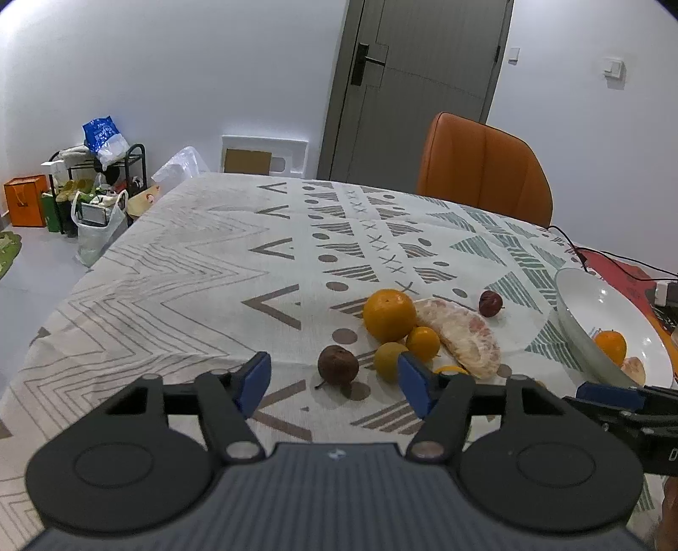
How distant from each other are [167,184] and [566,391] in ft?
5.503

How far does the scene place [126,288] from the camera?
0.717 ft

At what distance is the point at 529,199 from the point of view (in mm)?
779

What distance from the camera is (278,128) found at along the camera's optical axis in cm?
149.9

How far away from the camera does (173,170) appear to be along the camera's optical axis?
1338mm

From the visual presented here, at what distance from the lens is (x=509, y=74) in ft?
4.102

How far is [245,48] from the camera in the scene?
1213mm

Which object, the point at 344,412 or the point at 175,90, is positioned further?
the point at 175,90

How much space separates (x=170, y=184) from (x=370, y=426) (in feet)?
5.193

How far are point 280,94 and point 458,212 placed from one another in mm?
1333

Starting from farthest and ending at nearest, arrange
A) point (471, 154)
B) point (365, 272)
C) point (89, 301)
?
point (471, 154) → point (365, 272) → point (89, 301)

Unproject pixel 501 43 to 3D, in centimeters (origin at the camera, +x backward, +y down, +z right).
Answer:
(-121.6, -136.3, 94.6)

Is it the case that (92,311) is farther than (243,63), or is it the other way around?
(243,63)

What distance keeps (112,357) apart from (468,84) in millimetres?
1916

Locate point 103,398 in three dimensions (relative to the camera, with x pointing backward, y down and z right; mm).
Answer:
(-143, 70, -141)

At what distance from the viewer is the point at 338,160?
1633 millimetres

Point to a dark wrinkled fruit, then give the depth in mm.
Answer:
[338,365], 185 mm

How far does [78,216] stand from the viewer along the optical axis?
1.199 metres
